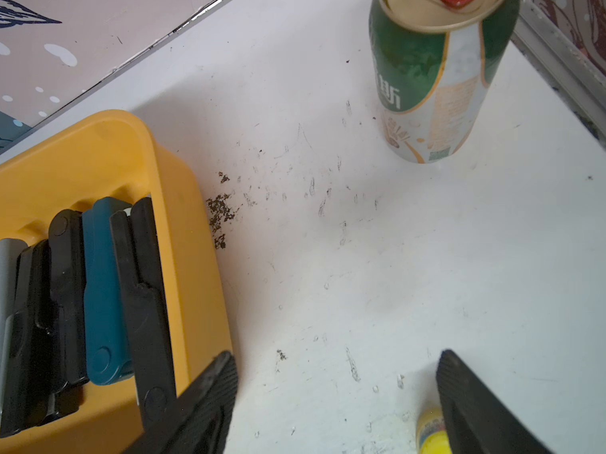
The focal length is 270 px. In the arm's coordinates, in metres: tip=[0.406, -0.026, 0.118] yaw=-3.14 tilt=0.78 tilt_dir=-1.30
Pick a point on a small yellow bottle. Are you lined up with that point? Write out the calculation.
Small yellow bottle: pixel (431, 425)
Going straight down, the gripper lands at: (375, 330)
Offset right in the picture ≈ 0.032 m
Offset up in the picture ≈ -0.044 m
Picture right, in the arm's axes = (cos(yaw), sin(yaw)) = (cos(-3.14), sin(-3.14)) = (-1.000, -0.002)
Picture up, in the arm's axes = (-sin(yaw), cos(yaw)) = (0.002, -1.000)
Move = offset right * picture right + offset up * picture up = 0.032 * (-1.000, -0.002) + (-0.044) * (0.002, -1.000) = (-0.032, 0.044) m
Goal = tip + move = (0.406, -0.026) + (-0.032, 0.044) = (0.374, 0.018) m
Distance to move = sqrt((-0.032)^2 + 0.044^2) = 0.054 m
Lined up (within 0.02 m)? 0.054 >= 0.02, so no
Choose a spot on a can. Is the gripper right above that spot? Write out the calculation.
Can: pixel (441, 20)
Going straight down, the gripper lands at: (375, 330)
Offset right in the picture ≈ 0.043 m
Offset up in the picture ≈ 0.120 m
Picture right, in the arm's axes = (cos(yaw), sin(yaw)) = (cos(-3.14), sin(-3.14)) = (-1.000, -0.002)
Picture up, in the arm's axes = (-sin(yaw), cos(yaw)) = (0.002, -1.000)
Move = offset right * picture right + offset up * picture up = 0.043 * (-1.000, -0.002) + 0.120 * (0.002, -1.000) = (-0.043, -0.120) m
Goal = tip + move = (0.406, -0.026) + (-0.043, -0.120) = (0.363, -0.146) m
Distance to move = sqrt((-0.043)^2 + (-0.120)^2) = 0.127 m
Lined up (within 0.02 m)? 0.127 >= 0.02, so no
